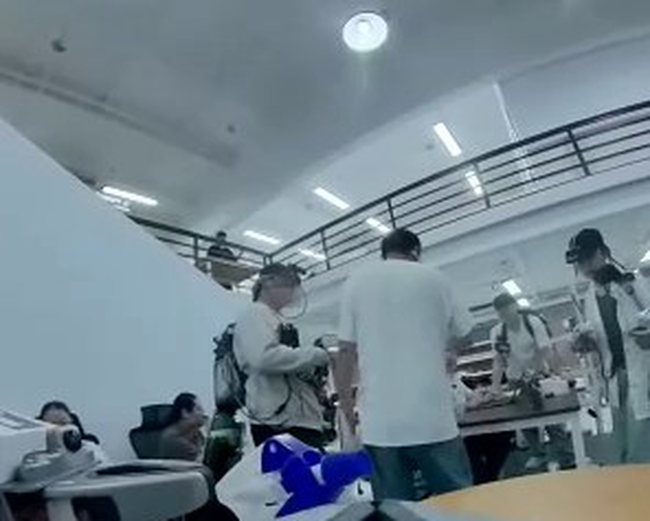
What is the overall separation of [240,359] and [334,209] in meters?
5.440

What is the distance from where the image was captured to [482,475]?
5.949 ft

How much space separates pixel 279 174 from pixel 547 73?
186.41 inches

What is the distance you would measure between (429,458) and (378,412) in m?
0.273

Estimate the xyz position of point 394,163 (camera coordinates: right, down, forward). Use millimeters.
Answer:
(1210, -1790, 6075)

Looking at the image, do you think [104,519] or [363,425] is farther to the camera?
[363,425]

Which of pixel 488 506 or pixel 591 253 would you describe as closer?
pixel 488 506

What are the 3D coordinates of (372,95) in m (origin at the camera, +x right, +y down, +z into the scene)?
(0.680, -2.682, 5.325)

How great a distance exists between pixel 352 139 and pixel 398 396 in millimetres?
5201

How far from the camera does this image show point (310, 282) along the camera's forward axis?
5883mm

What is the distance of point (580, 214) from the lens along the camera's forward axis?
3.497 metres

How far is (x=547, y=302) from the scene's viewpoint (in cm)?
492.8

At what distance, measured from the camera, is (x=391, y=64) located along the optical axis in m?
4.963

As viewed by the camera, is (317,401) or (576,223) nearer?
(317,401)

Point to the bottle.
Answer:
[299, 469]

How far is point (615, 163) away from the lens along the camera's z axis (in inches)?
131.31

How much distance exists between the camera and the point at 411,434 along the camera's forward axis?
1105mm

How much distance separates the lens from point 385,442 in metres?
1.136
